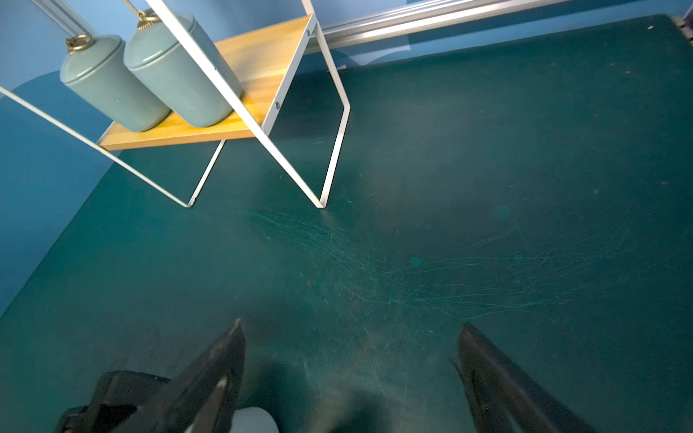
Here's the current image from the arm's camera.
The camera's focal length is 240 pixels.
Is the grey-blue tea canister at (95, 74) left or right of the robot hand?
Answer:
Left.
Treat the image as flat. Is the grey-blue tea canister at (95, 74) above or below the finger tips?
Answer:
Above.
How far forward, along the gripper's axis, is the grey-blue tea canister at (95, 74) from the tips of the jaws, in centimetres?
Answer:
Approximately 23.0 centimetres.
